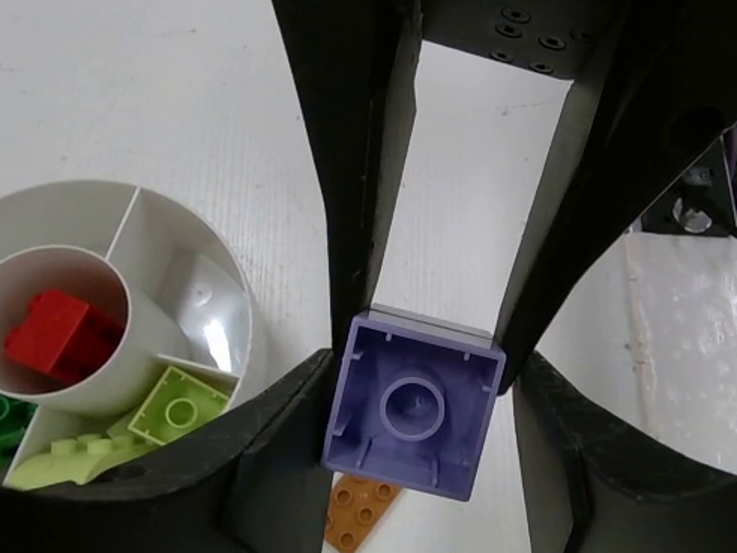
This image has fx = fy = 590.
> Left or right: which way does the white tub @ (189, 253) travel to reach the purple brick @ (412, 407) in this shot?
right
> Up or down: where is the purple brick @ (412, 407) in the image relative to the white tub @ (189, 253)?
down
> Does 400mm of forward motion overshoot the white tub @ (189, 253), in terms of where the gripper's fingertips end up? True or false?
true
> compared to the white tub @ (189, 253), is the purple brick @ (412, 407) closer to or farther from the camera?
closer
